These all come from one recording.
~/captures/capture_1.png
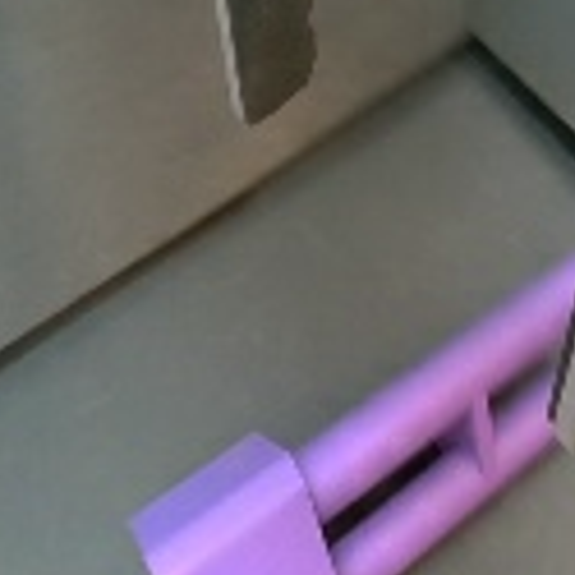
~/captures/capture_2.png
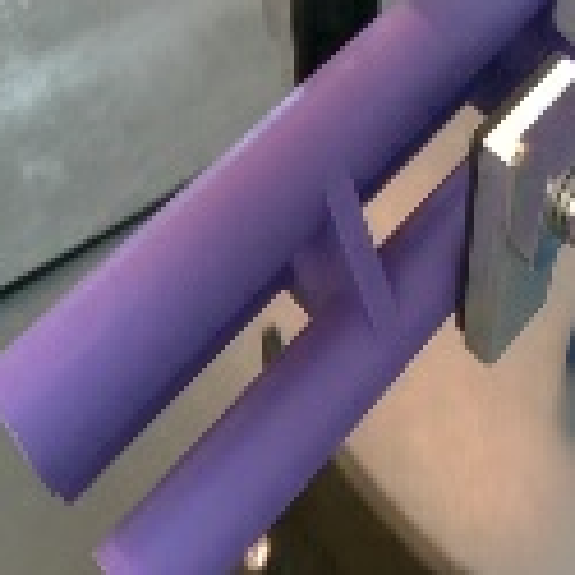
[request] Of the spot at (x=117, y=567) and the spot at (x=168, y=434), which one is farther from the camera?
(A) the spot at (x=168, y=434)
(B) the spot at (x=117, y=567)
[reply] A
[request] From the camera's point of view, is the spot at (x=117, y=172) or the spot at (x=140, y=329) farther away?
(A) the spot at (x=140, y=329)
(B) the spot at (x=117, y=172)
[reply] B
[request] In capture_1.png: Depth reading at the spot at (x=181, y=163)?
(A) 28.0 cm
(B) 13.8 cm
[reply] A
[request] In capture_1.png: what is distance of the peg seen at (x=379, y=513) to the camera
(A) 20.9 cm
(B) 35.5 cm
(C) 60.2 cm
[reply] A
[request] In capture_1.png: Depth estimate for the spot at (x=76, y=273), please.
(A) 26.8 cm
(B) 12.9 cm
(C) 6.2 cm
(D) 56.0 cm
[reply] A
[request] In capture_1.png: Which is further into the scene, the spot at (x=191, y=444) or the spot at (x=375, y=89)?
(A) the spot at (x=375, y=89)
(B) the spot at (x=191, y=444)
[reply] A
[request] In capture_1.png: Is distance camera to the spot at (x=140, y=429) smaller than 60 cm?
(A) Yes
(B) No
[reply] A
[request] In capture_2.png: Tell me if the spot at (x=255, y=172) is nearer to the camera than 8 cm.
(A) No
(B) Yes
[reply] A
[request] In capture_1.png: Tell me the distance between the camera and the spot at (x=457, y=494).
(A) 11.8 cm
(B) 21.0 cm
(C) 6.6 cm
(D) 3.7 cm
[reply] B
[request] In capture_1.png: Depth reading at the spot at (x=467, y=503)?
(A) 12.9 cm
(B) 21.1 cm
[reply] B
